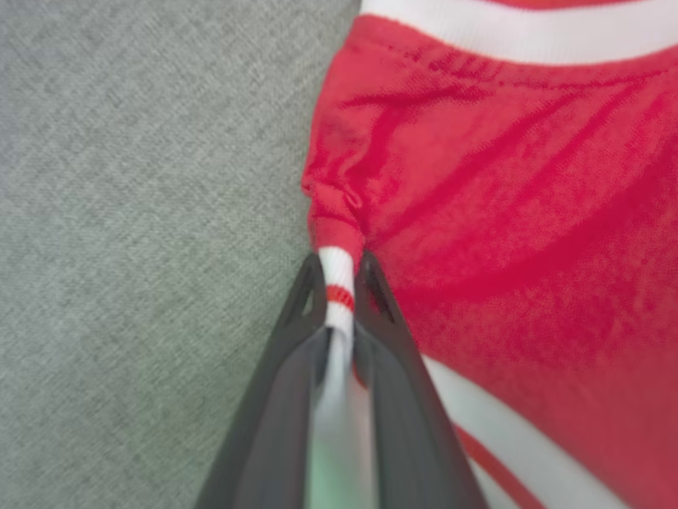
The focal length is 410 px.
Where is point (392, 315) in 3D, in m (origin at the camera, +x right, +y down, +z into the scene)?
(0.011, 0.012, 0.082)

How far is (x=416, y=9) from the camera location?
3.45 inches

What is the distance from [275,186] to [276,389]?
0.165 feet

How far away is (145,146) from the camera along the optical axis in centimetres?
9.8

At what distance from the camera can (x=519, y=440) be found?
3.93 inches

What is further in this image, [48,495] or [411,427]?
[48,495]

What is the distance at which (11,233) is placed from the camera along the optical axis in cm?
10.3

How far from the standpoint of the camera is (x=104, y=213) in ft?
0.33

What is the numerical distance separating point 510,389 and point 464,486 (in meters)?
0.05

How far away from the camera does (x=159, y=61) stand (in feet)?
0.31

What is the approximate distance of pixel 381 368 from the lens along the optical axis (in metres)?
0.07

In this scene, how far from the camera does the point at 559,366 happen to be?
0.318 feet

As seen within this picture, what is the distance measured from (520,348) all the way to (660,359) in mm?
32

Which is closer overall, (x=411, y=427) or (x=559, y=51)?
(x=411, y=427)

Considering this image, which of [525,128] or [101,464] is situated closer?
[525,128]

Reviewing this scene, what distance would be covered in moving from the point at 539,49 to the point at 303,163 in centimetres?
5.9

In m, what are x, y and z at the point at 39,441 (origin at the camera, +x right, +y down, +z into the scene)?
(-0.085, 0.054, 0.111)
